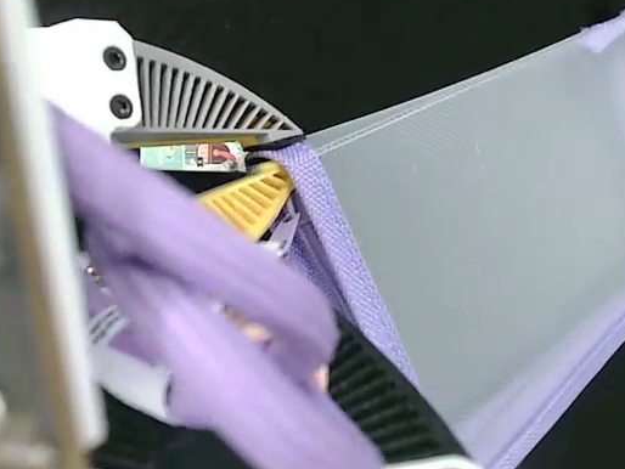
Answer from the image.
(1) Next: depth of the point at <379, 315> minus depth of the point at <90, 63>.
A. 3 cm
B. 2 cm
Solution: A.
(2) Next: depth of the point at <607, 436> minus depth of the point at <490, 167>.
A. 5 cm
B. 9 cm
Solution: B.
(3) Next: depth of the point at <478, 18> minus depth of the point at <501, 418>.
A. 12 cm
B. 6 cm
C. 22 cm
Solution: B.
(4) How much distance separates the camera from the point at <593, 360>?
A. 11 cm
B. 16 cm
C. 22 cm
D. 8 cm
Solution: C.
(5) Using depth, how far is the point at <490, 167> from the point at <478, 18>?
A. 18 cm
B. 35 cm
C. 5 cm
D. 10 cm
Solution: D.
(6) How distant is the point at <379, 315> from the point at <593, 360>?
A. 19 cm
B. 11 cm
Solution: B.
